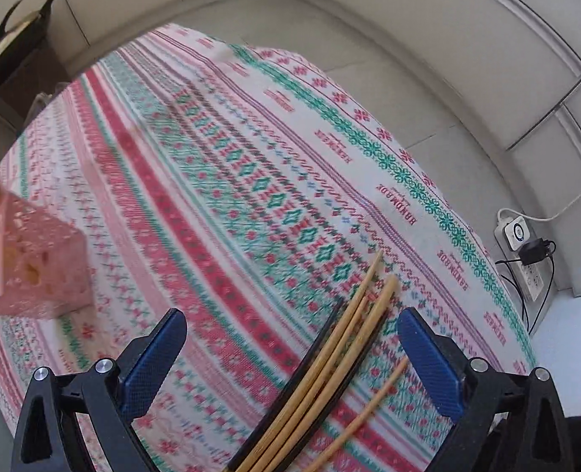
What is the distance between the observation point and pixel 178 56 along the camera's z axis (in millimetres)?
236

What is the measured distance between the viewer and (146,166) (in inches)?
7.74

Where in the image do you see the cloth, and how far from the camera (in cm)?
[217, 182], 19.4 cm

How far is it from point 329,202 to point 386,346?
0.113 metres

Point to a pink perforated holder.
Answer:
(26, 258)

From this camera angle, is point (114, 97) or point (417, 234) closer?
point (417, 234)

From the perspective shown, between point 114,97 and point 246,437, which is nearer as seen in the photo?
point 246,437

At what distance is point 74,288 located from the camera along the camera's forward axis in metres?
0.145

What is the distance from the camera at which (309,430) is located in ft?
0.471

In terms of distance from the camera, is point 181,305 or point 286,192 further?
point 286,192

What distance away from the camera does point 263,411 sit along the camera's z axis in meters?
0.149

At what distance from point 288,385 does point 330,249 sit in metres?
0.099

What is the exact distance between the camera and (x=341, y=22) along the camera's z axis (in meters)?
0.673

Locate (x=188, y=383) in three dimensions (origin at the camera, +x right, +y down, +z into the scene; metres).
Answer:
(-0.073, 0.104, 0.152)

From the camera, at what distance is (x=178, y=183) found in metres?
0.193

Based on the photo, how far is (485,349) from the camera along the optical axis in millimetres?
159

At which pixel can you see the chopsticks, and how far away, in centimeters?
[314,394], 15.1 centimeters

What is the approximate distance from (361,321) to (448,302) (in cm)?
7.4

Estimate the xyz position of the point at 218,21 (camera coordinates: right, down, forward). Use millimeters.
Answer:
(-258, -762, 667)

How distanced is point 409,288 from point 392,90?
608 mm
